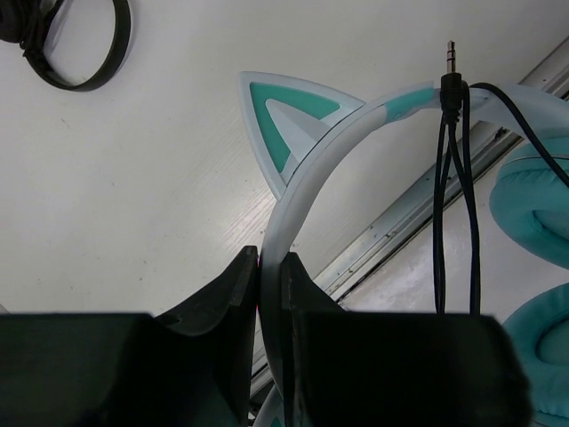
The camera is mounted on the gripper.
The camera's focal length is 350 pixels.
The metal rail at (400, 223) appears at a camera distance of 39.4 centimeters.
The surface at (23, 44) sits 41.9 centimeters from the camera.
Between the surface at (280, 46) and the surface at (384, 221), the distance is 22.6 centimeters.
